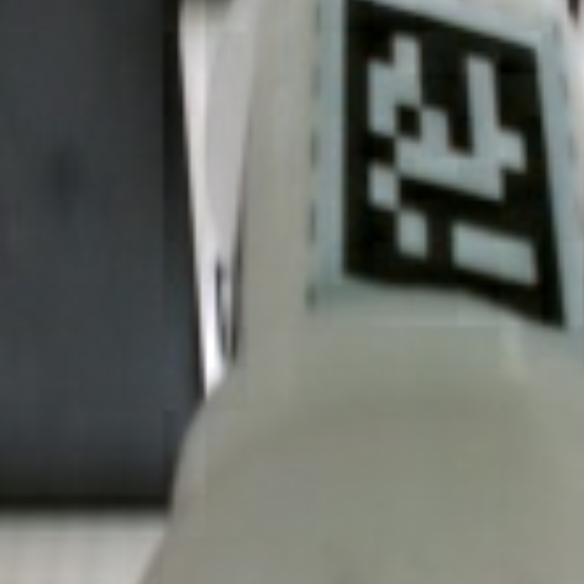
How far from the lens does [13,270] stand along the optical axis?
0.209m

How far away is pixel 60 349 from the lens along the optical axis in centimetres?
21.7

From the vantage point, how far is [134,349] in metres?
0.218

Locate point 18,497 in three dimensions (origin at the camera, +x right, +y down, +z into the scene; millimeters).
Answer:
(-75, 32, 233)

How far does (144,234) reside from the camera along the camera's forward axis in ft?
0.679

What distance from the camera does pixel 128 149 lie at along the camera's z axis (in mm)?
199

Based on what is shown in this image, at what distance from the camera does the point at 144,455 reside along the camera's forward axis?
0.755 ft

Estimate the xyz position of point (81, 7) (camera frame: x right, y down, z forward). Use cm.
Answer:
(-4.6, -3.5, 18.7)

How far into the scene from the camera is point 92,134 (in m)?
0.197

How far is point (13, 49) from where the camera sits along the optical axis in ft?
0.622

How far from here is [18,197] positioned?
0.202m

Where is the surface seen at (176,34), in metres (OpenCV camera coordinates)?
(-0.026, -0.033, 0.190)
